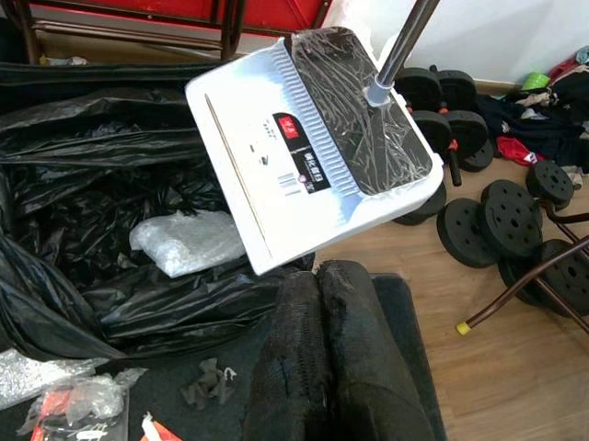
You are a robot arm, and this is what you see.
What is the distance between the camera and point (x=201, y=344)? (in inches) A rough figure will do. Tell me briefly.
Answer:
Point (x=201, y=344) has a depth from the camera of 25 in.
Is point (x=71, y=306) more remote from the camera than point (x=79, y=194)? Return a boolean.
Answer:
false
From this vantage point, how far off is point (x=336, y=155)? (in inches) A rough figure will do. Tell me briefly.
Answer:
The distance between the lens and point (x=336, y=155) is 17 in.
